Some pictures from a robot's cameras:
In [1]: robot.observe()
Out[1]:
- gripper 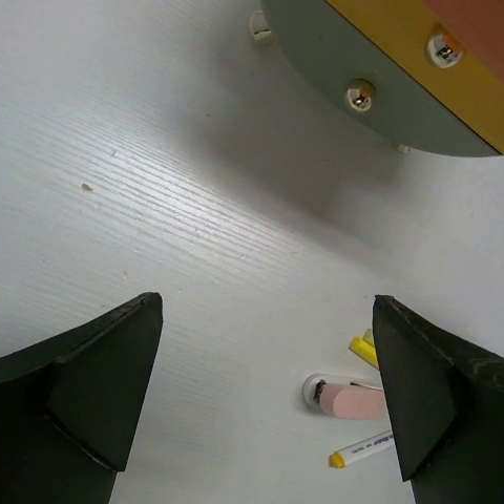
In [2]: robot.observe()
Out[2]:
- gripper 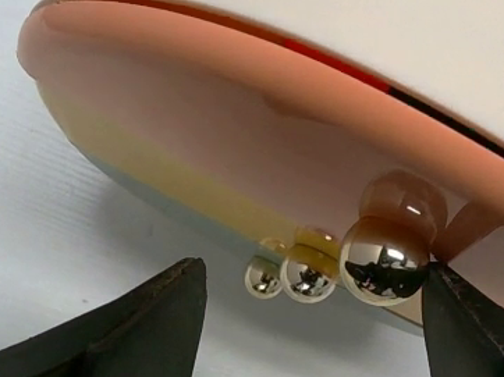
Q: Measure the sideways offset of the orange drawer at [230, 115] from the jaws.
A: 16 mm to the left.
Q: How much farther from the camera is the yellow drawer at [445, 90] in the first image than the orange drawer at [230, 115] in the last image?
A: 143 mm.
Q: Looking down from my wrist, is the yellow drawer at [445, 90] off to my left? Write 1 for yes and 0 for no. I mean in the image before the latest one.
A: 0
